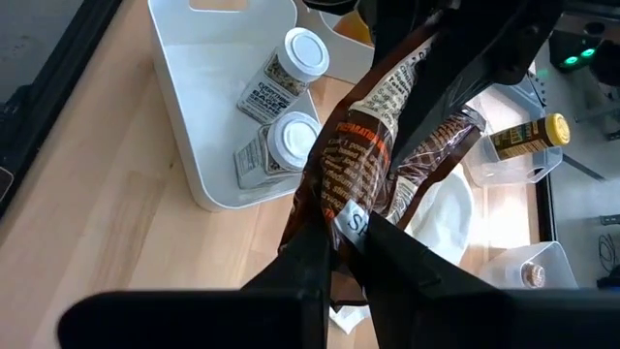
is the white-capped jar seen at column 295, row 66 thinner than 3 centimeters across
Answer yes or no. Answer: no
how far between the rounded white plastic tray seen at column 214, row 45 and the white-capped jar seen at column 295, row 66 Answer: approx 14.2 centimeters
